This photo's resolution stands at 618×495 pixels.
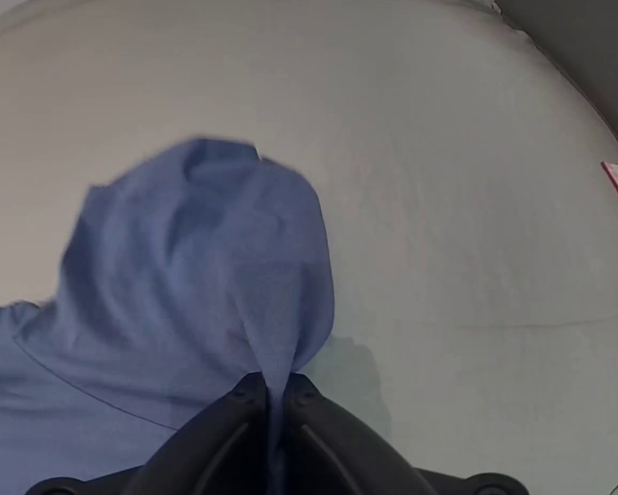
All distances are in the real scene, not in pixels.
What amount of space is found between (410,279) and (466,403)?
3.87 inches

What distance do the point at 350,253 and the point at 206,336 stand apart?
0.380 ft

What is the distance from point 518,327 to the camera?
8.06 inches

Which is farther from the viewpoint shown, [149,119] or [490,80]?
[490,80]

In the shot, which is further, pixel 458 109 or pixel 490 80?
pixel 490 80

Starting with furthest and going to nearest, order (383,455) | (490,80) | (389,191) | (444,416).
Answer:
1. (490,80)
2. (389,191)
3. (444,416)
4. (383,455)

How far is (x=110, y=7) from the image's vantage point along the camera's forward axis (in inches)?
17.43

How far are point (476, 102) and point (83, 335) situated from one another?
0.480m

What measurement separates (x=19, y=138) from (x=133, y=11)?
0.387 metres

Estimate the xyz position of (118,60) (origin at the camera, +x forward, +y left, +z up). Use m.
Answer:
(0.317, 0.261, 0.269)

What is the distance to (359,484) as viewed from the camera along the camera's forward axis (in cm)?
5.4

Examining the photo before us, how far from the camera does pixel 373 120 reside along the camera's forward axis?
287 mm

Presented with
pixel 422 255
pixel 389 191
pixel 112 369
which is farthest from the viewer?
pixel 389 191

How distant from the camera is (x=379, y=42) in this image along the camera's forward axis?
1.271 feet

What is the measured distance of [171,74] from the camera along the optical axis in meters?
0.298

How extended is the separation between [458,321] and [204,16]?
0.555 meters

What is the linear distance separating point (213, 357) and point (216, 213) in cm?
8.4

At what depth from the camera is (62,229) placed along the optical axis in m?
0.194

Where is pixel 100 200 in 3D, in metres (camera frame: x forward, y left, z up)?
(0.180, 0.147, 0.034)

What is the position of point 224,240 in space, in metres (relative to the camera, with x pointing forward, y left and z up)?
(0.163, 0.047, 0.004)

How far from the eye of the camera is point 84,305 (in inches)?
5.60

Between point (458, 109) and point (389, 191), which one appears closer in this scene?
point (389, 191)

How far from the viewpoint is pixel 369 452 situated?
6.4 cm
